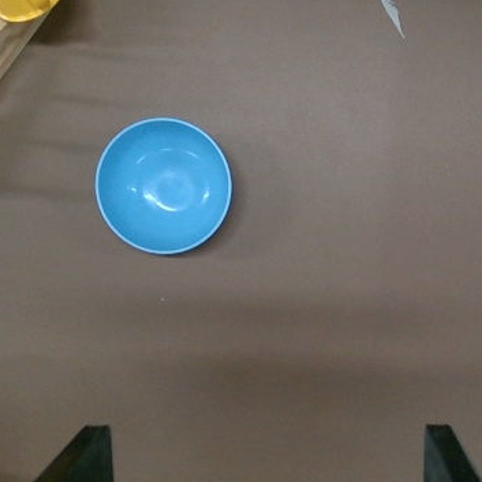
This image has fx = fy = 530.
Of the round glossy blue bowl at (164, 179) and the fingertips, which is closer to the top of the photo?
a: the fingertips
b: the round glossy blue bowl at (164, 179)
b

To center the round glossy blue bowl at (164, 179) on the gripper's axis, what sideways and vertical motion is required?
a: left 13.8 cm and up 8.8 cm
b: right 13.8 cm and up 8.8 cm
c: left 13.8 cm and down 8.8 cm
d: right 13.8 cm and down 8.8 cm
a

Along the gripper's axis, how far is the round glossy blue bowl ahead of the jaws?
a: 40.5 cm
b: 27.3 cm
a

